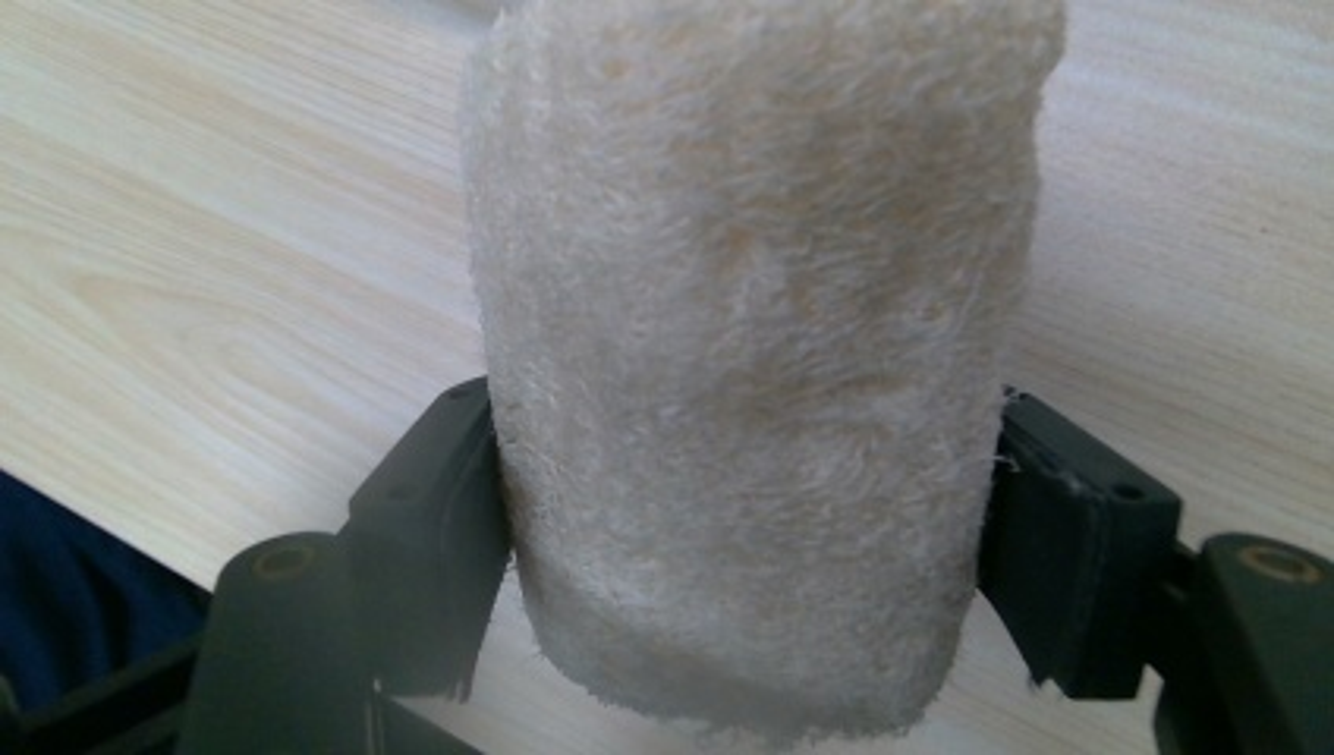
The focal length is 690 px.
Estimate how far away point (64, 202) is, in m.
0.181
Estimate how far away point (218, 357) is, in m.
0.179
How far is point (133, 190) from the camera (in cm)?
17.4
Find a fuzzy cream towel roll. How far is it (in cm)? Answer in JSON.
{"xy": [756, 360], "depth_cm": 6.1}
